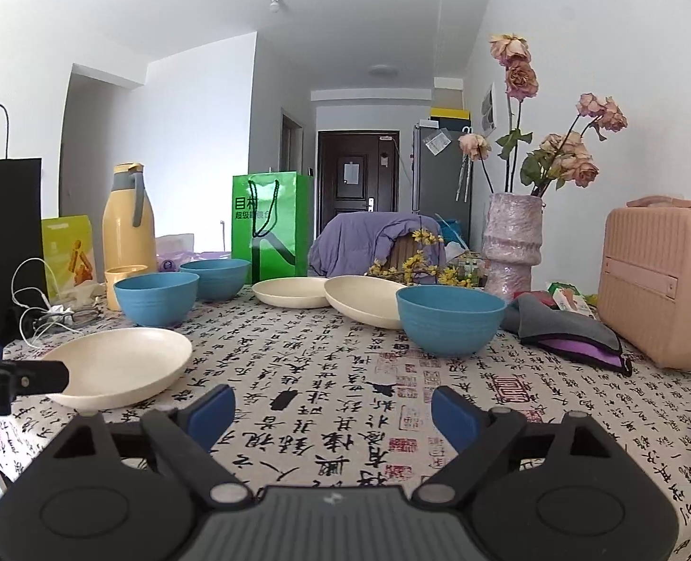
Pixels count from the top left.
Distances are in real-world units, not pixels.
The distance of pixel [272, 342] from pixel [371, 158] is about 4.76 m.
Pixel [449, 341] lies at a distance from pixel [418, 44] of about 3.45 m.
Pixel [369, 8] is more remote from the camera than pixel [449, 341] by 1.86 m.
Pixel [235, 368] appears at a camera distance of 0.37 m.
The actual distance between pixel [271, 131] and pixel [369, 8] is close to 1.59 m.
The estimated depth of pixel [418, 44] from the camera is 2.82 m.
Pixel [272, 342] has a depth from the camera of 0.46 m.
